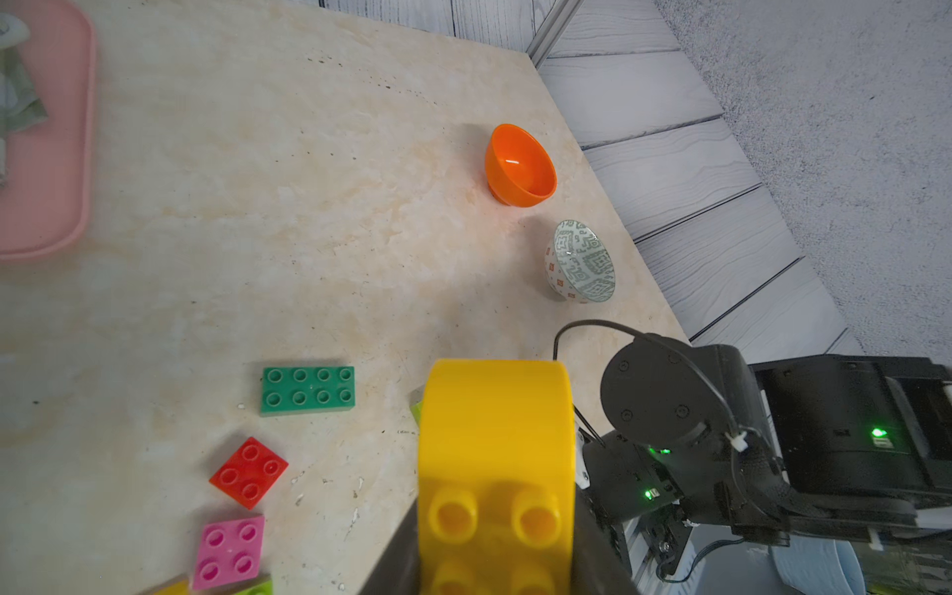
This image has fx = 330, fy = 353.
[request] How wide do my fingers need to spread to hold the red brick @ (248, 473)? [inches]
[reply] about 1.2 inches
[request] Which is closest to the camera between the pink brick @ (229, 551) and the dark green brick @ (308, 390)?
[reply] the pink brick
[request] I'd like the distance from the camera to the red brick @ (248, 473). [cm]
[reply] about 21.7 centimetres
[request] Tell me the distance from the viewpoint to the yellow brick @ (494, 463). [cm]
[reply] about 6.8 centimetres
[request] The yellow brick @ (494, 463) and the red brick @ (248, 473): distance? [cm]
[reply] about 22.8 centimetres
